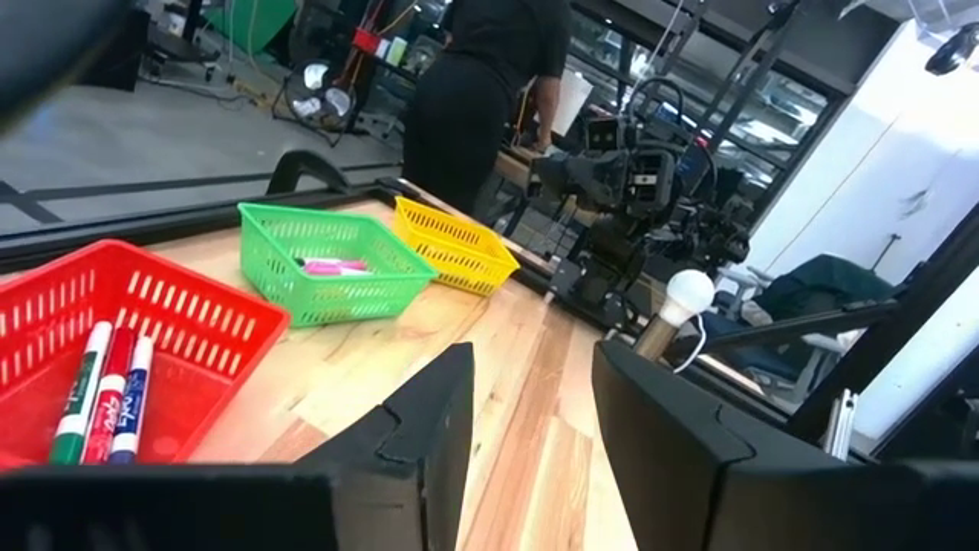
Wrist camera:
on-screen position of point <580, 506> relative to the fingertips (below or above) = below
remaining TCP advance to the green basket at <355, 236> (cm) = 40.6
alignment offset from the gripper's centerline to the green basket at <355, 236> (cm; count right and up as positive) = (-15.5, -7.9)
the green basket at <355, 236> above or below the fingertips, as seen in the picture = above
